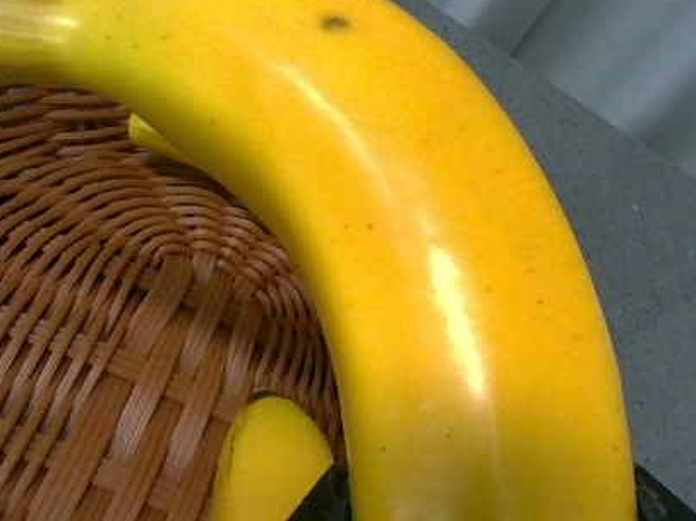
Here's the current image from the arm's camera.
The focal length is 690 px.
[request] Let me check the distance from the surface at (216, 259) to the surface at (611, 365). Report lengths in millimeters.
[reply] 172
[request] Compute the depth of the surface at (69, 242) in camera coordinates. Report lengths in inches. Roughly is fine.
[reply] 9
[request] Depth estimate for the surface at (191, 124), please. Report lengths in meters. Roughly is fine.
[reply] 0.10
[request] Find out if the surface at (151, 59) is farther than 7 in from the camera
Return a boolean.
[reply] False
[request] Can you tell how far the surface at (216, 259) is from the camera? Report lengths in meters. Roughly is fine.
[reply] 0.24
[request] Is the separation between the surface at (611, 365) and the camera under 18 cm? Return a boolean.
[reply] True
